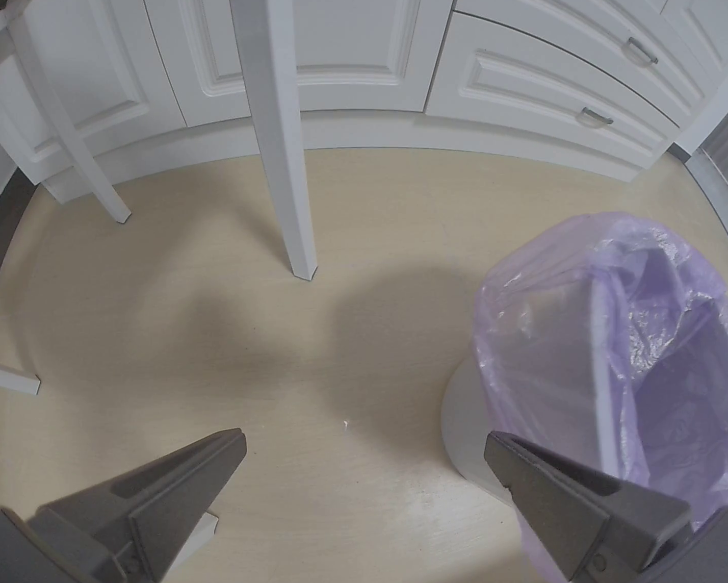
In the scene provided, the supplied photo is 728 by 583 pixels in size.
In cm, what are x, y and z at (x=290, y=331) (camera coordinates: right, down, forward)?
(-9.0, 4.8, 31.6)

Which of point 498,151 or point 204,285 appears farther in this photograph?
point 498,151

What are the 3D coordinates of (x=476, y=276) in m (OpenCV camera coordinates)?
(0.168, -0.024, 0.376)

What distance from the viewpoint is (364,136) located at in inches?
17.87

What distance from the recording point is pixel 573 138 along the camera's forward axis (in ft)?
1.506

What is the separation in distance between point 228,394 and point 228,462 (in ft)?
0.767

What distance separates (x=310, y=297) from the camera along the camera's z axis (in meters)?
0.337

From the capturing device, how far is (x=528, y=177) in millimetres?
507

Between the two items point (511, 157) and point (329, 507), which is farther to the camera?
point (511, 157)

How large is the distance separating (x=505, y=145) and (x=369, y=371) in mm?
552

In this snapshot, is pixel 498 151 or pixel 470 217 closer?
pixel 470 217

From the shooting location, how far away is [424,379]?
11.98 inches

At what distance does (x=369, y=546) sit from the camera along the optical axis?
0.701 ft

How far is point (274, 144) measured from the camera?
0.169 m

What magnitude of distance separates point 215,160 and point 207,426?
0.458m

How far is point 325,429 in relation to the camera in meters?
0.269

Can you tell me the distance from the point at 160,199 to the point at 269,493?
1.627ft

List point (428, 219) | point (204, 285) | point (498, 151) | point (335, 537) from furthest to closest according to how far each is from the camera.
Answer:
point (498, 151), point (428, 219), point (204, 285), point (335, 537)

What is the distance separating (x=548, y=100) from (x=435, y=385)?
56.0 cm

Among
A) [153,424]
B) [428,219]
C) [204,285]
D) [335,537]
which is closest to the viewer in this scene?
[335,537]

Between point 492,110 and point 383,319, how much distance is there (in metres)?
0.436

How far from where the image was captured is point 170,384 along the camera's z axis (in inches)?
10.61

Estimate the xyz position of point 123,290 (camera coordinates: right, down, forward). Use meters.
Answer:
(-0.363, -0.006, 0.315)
